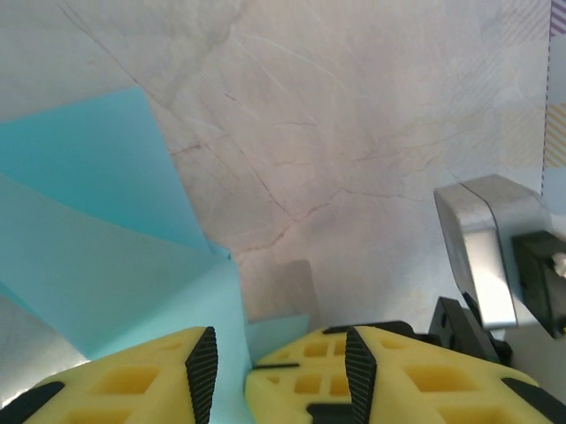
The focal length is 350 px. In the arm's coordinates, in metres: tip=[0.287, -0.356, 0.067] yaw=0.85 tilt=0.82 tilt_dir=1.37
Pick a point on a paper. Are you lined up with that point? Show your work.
Paper: pixel (106, 256)
Where the gripper would land if lowered straight down: (193, 302)
Offset right in the picture ≈ -0.028 m
Offset up in the picture ≈ 0.020 m
Picture right, in the arm's axes = (cos(yaw), sin(yaw)) = (cos(0.85), sin(0.85)) = (0.660, 0.751)
Picture up, in the arm's axes = (-sin(yaw), cos(yaw)) = (-0.751, 0.660)
Move = offset right × picture right + offset up × picture up = -0.028 × (0.660, 0.751) + 0.020 × (-0.751, 0.660) = (-0.034, -0.008) m
Goal = tip + move = (0.287, -0.356) + (-0.034, -0.008) = (0.253, -0.364) m
Length of the move = √((-0.034)² + (-0.008)²) = 0.035 m
Lined up (within 0.02 m)? 0.035 ≥ 0.02, so no
